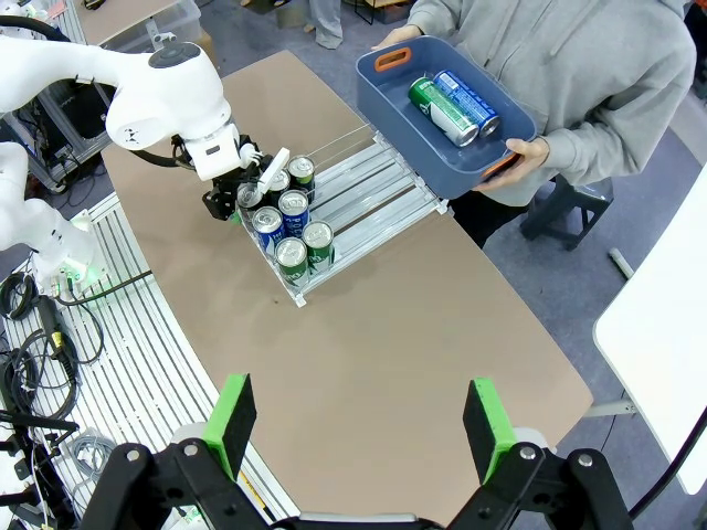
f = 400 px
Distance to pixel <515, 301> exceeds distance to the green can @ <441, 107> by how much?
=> 0.160 m.
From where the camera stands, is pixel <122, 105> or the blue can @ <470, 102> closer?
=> Pixel <122, 105>.
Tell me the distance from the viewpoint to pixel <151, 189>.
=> 0.835 m.
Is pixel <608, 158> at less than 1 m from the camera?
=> Yes.
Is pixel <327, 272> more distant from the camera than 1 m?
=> No.
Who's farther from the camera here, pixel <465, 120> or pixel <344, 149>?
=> Pixel <344, 149>.
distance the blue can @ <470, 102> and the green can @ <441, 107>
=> 0.051 m.
